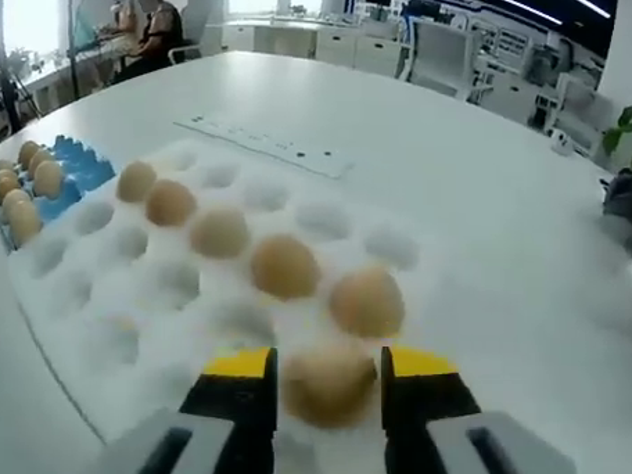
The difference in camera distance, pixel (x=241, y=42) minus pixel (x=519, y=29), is -1.96 m.
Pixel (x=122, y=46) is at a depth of 1.42 m.
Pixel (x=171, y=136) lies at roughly 0.35 m from the camera.
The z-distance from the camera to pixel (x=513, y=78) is 1.84 m.
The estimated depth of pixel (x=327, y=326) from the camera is 0.14 m.
